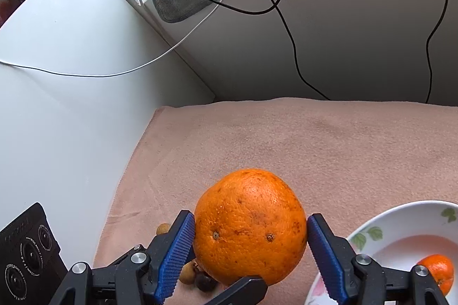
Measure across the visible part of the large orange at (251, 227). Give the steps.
Real span ≈ 6.0 cm
Opposite edges: (195, 227), (306, 227)
Span in the image = 306 - 195 = 111 px
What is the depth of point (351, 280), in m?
0.06
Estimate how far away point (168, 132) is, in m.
0.36
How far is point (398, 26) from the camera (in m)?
0.20
